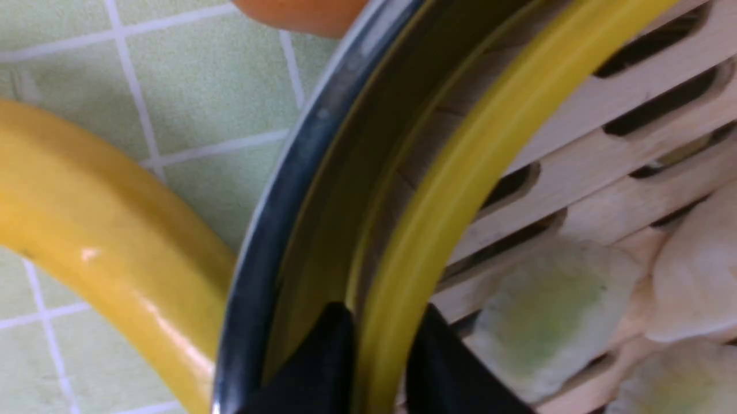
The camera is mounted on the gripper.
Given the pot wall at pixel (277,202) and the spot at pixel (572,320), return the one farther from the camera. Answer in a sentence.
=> In terms of distance to the camera, between the pot wall at pixel (277,202) and the spot at pixel (572,320) the larger belongs to the spot at pixel (572,320).
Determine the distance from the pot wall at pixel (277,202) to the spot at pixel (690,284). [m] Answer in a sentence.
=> Measured in 3D, the distance from the pot wall at pixel (277,202) to the spot at pixel (690,284) is 0.096 m.
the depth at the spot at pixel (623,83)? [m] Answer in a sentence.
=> The camera sees the spot at pixel (623,83) at a depth of 0.110 m.
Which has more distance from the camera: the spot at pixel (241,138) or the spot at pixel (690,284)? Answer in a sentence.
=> As for the spot at pixel (690,284) and the spot at pixel (241,138), the farther away is the spot at pixel (241,138).
